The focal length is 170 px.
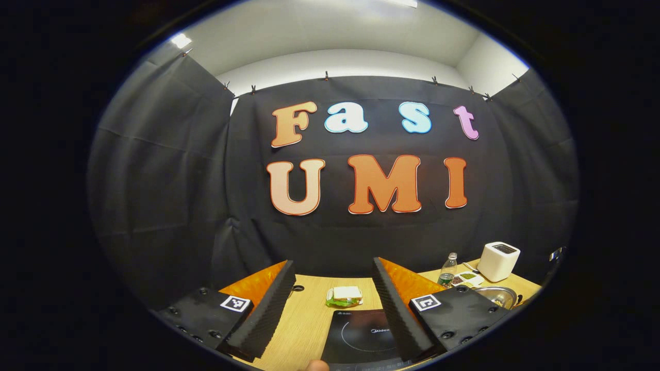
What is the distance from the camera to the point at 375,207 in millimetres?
753

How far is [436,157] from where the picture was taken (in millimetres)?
725

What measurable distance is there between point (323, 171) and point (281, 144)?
317 mm

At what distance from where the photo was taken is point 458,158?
0.70 metres

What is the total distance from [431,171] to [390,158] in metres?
0.24

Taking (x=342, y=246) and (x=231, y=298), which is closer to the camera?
(x=231, y=298)

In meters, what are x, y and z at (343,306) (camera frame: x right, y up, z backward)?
(0.046, -0.471, -0.430)

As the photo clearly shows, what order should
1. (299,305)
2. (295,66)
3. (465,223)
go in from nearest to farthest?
(299,305), (465,223), (295,66)

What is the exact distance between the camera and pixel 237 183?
0.89 m

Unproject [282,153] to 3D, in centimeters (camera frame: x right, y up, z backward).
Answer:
(-26.4, 21.5, -87.2)

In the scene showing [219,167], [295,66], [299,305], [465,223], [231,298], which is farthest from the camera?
[295,66]

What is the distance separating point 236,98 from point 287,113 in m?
0.56

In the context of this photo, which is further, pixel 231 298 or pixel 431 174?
pixel 431 174

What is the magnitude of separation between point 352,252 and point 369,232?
0.478ft

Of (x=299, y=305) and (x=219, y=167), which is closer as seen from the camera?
(x=299, y=305)

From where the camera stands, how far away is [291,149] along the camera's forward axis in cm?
86.5

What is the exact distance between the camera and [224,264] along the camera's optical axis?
2.195 ft

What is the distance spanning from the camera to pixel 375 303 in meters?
0.44

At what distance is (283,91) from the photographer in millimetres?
940

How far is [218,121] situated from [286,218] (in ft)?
2.65

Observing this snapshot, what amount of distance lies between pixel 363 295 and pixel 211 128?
1212 mm

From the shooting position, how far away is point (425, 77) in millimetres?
800

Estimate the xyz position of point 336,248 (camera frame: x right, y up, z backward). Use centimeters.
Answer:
(3.0, -33.7, -76.2)
